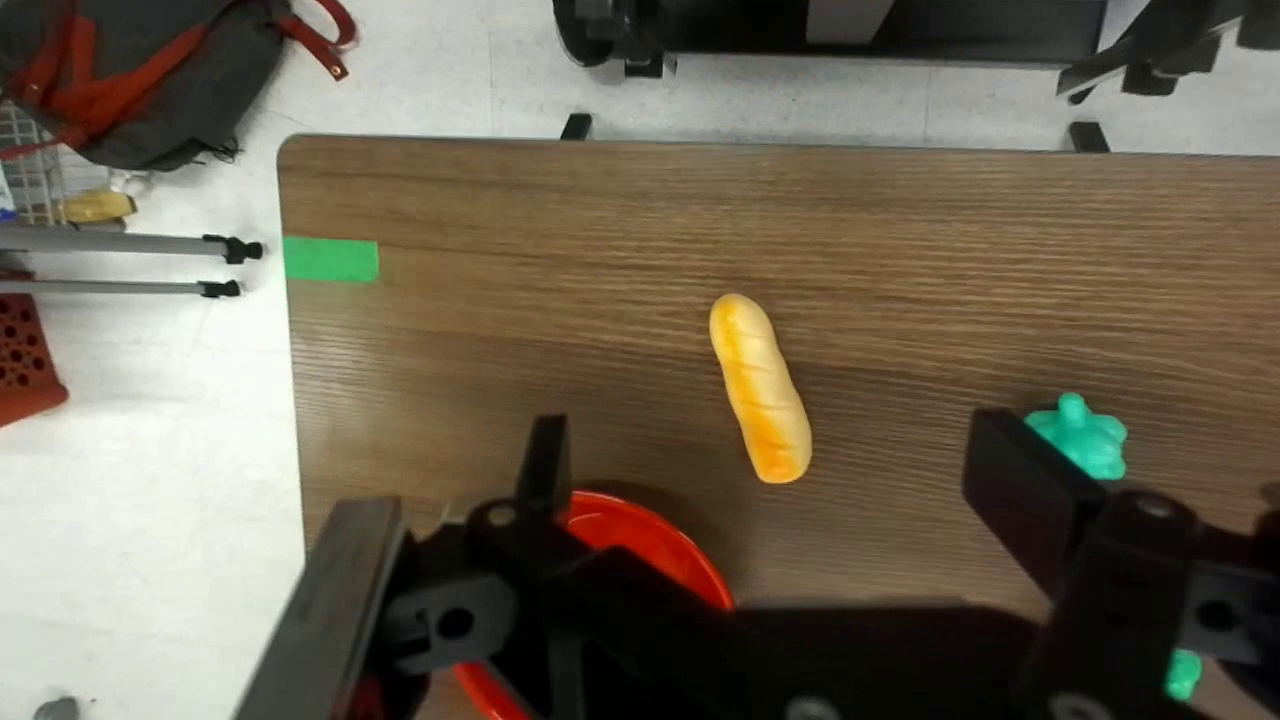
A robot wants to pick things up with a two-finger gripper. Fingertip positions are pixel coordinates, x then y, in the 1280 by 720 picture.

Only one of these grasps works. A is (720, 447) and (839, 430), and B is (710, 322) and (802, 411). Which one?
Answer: A

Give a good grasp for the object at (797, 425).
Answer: [[712, 397], [812, 369]]

